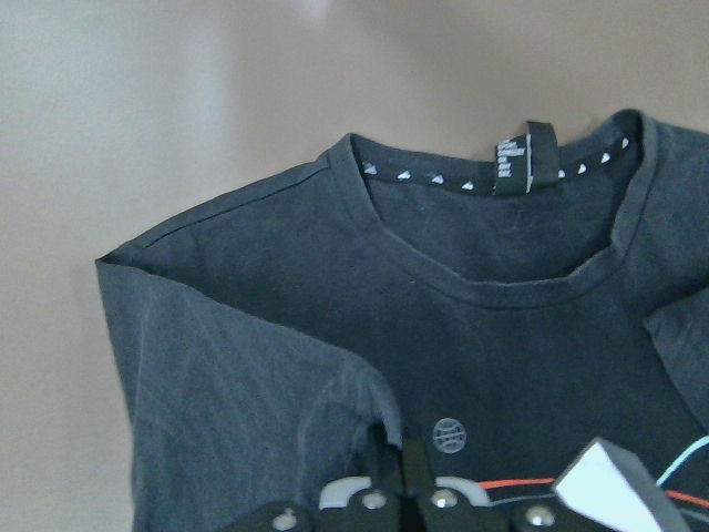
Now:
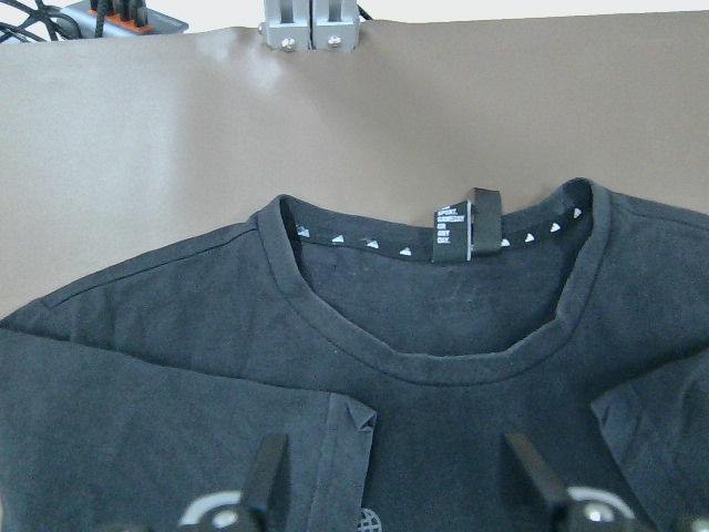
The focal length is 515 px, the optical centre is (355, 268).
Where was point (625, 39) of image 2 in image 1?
out of view
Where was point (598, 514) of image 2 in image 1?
on the gripper
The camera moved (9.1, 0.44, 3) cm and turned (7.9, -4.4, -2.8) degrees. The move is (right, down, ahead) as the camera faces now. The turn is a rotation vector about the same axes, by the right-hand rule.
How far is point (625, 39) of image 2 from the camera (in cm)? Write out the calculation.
Same point in image 1: out of view, so can't triangulate
Depth: about 40.3 cm
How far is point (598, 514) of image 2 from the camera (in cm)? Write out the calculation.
Same point in image 1: it moves with the camera, so can't triangulate
Depth: about 10.4 cm
